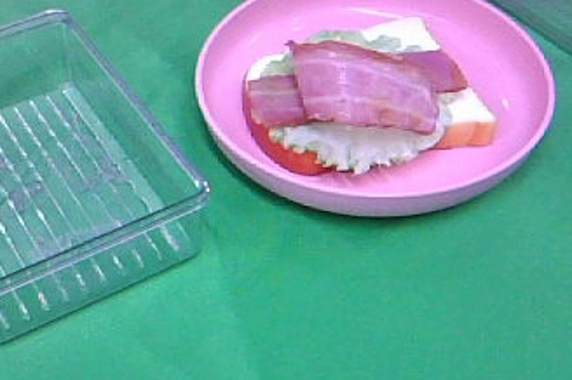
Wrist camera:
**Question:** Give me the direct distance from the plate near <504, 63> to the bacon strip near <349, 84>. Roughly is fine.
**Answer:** The straight-line distance between the plate near <504, 63> and the bacon strip near <349, 84> is 0.13 m.

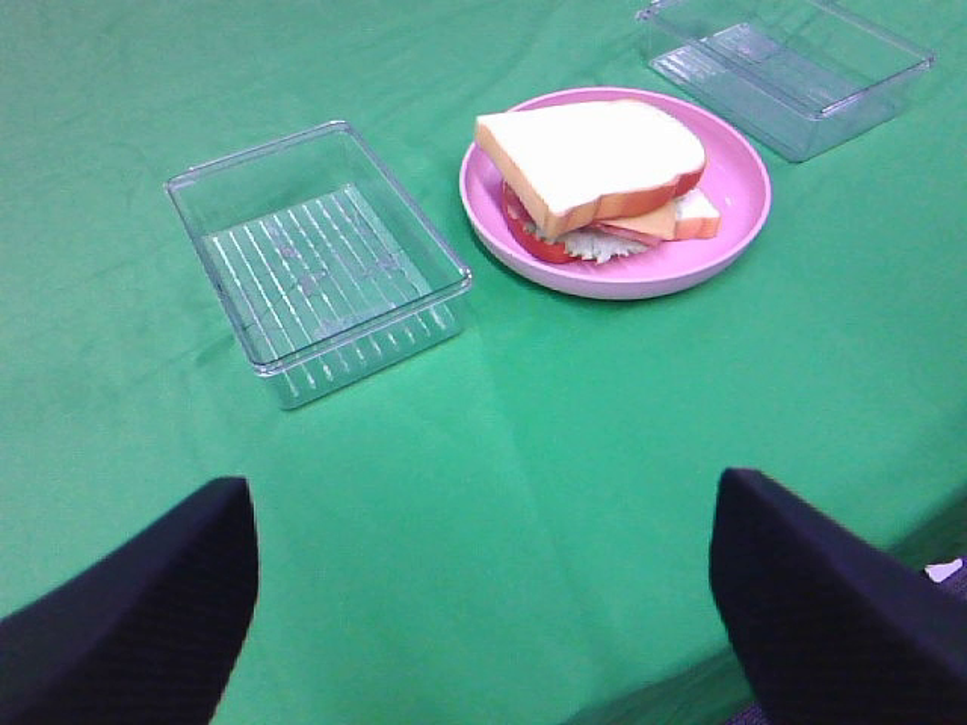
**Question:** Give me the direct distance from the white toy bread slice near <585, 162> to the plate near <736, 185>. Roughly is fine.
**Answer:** The straight-line distance between the white toy bread slice near <585, 162> and the plate near <736, 185> is 0.12 m.

